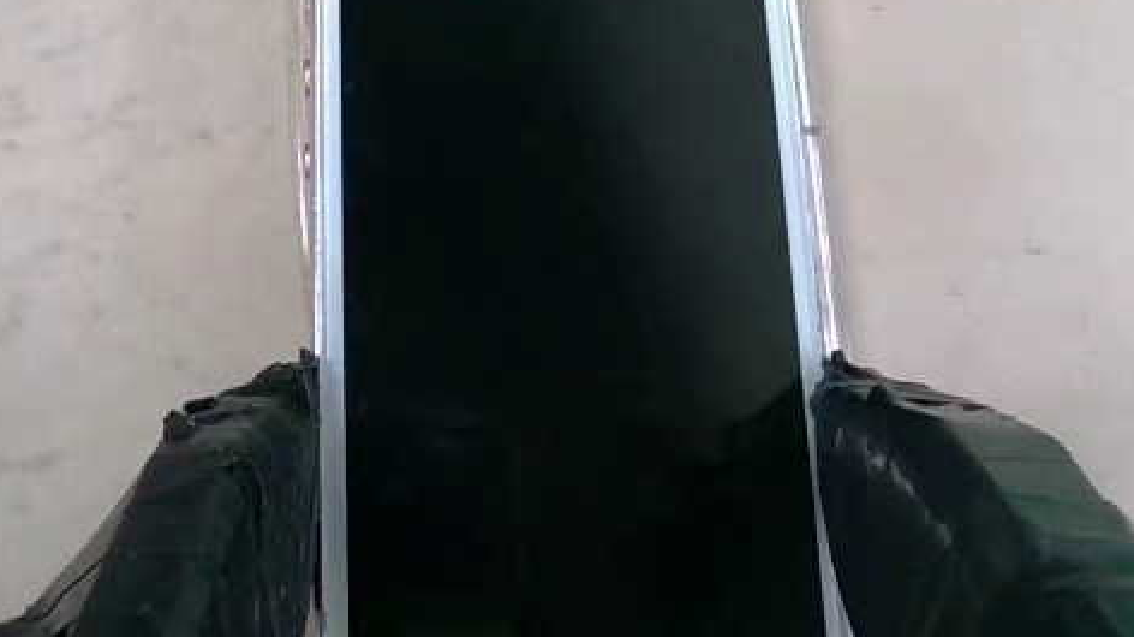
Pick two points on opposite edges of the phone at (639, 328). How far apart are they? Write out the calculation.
Physical size ≈ 5.8 cm
Edge pixels: (312, 338), (831, 323)
Apparent size = √((831 - 312)² + (338 - 323)²) = 519 px
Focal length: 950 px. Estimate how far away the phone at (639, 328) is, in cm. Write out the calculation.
Distance from the camera = focal length × physical size / apparent size = 950 × 5.8 / 519 = 10.6 cm
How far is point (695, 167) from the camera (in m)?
0.107
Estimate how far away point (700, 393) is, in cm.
10.0
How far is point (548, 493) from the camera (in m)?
0.096
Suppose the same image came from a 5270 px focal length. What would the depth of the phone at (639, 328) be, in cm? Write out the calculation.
Distance from the camera = focal length × physical size / apparent size = 5270 × 5.8 / 519 = 58.9 cm
